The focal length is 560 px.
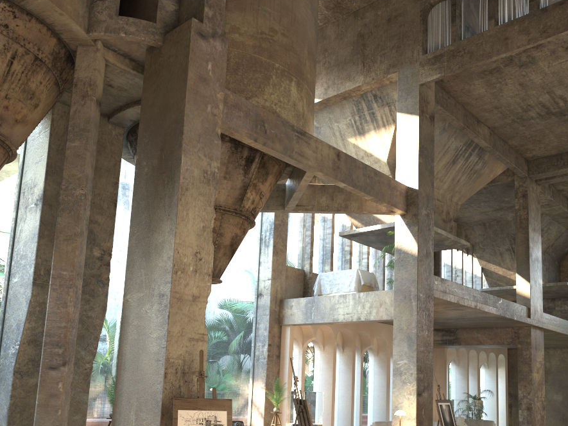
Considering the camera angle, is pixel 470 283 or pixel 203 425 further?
pixel 470 283

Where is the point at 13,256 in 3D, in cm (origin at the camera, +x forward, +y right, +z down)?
(994, -472, 77)

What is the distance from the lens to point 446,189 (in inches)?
704

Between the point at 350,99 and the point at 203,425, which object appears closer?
the point at 203,425

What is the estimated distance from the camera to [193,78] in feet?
25.4

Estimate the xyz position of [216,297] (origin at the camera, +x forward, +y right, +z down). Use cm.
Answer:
(5775, -696, 868)

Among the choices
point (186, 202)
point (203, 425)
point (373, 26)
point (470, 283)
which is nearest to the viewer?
point (203, 425)

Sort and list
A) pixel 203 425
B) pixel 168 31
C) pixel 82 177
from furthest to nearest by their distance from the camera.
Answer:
pixel 168 31, pixel 82 177, pixel 203 425

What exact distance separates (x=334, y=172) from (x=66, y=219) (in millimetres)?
5297

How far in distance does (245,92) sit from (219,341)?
47.4m

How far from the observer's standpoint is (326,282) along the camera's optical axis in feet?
50.8

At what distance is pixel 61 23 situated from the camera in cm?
799

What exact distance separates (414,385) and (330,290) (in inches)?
166

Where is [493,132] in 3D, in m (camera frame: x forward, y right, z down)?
(17.11, 6.22, -2.37)

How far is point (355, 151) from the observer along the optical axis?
16193 millimetres

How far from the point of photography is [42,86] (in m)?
8.39

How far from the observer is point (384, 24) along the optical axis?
1497 cm

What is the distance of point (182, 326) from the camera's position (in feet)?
22.6

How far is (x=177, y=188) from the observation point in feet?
23.8

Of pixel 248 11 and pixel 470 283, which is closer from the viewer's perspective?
pixel 248 11

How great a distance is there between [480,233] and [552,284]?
364 centimetres

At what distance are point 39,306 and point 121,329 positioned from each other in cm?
254

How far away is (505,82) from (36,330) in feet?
39.7
